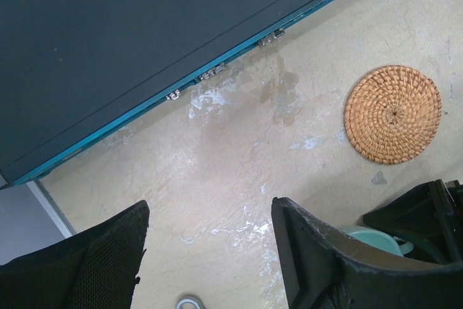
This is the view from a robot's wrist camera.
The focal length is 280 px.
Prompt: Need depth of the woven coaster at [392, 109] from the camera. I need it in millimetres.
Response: 299 millimetres

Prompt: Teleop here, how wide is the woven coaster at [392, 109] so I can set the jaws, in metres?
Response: 0.106 metres

